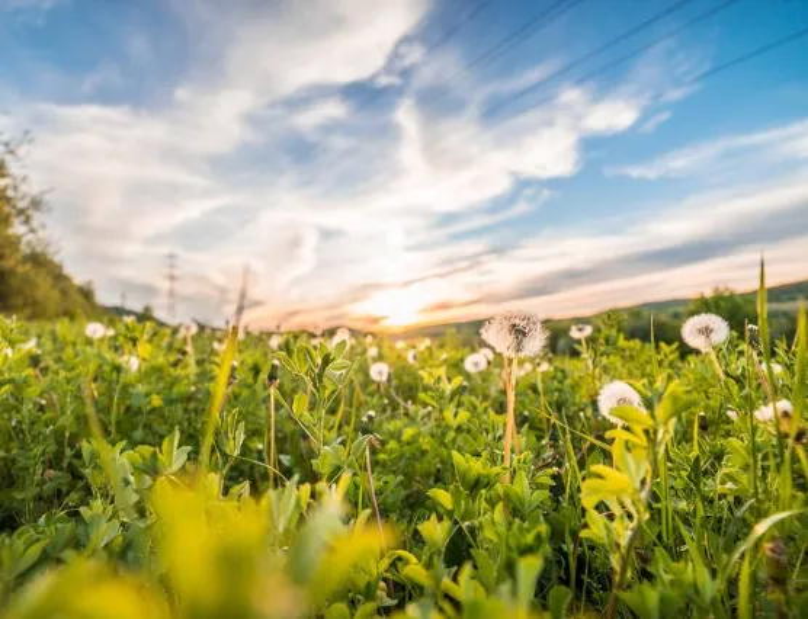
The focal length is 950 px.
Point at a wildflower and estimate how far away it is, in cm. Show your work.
Position in the image: (515, 334)
Endpoints: (480, 332), (548, 336)
Apparent size = sqrt((548 - 480)**2 + (336 - 332)**2) = 68 px
Real size ~ 4.5 cm
Distance = focal length * real size / apparent size = 950 * 4.5 / 68 = 62.9 cm
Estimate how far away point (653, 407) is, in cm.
39.5
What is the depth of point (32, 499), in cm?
61.9
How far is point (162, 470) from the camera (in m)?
0.427
